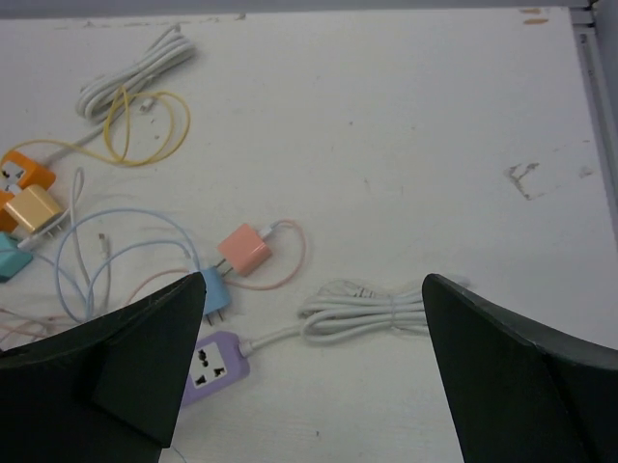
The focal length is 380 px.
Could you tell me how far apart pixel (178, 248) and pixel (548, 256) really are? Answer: About 40.3 cm, straight-line.
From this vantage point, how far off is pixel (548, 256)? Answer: About 39.5 cm from the camera.
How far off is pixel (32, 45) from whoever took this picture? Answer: Close to 55.0 cm.
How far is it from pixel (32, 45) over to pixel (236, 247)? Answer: Best guess: 46.8 cm.
